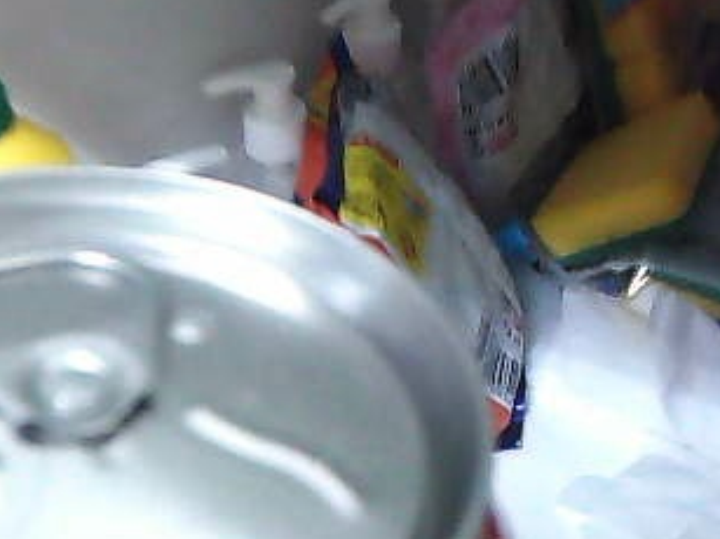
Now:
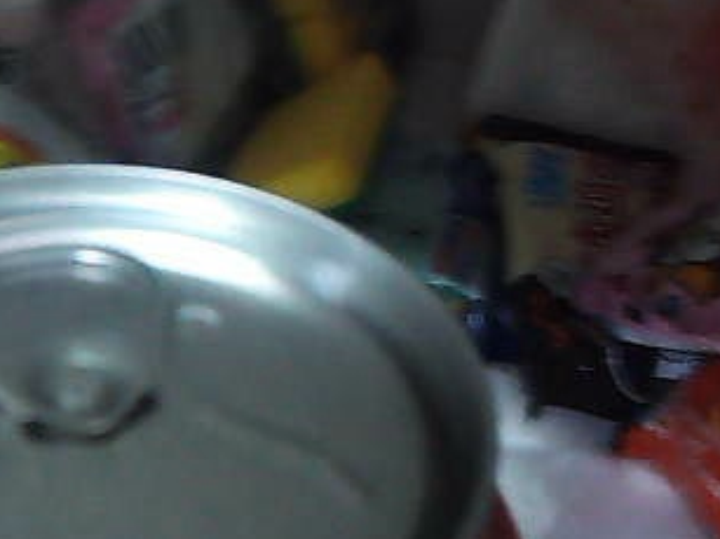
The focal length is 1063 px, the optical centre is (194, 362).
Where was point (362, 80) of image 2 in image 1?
[684, 118]
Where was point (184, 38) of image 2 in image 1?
[519, 74]
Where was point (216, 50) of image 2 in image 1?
[546, 86]
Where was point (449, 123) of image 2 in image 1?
out of view
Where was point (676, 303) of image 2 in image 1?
out of view
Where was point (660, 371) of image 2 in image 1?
out of view
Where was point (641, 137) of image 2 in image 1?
out of view
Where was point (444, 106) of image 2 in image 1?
out of view
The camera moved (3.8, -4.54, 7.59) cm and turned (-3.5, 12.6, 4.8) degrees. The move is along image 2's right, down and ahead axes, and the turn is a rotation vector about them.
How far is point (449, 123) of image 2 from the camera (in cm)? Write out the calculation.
In image 1: out of view, so can't triangulate
Depth by eye ≈ 60.6 cm
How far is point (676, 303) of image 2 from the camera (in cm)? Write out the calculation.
In image 1: out of view, so can't triangulate
Depth by eye ≈ 44.5 cm
